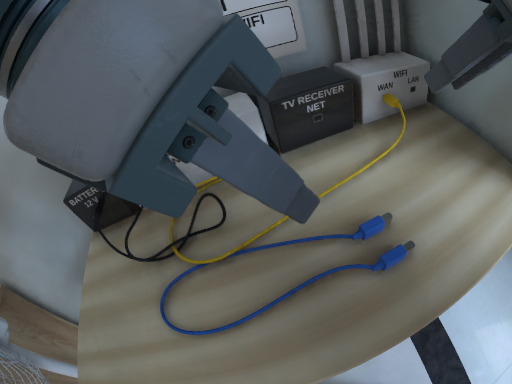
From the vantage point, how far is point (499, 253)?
147 mm

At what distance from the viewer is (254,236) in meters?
0.253

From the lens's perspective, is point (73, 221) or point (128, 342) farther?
point (73, 221)

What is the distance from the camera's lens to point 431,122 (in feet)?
1.014

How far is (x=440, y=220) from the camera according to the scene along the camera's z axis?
0.202 metres

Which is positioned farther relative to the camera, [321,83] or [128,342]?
[321,83]

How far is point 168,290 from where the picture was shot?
0.234 m

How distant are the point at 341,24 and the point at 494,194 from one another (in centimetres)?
33.2

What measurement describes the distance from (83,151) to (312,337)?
207 mm

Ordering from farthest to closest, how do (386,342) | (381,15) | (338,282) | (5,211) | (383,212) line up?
(5,211), (381,15), (383,212), (338,282), (386,342)

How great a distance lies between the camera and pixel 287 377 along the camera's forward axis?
0.496 ft

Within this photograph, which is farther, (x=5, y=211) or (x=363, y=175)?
(x=5, y=211)

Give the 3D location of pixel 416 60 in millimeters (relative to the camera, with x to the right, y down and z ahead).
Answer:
(283, -232, 297)

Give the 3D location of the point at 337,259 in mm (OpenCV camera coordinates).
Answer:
(81, 67, 215)

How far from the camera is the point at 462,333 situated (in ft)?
2.016

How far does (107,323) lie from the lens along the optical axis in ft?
0.721

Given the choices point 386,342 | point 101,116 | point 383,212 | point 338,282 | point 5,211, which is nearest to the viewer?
point 101,116

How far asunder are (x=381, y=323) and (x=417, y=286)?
0.050 metres

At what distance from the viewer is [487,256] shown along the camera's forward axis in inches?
6.02

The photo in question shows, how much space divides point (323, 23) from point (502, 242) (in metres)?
0.397

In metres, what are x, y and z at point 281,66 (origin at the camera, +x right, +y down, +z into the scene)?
(0.041, -0.202, 0.337)

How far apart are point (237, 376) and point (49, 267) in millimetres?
695

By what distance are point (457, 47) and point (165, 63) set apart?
24.2 cm
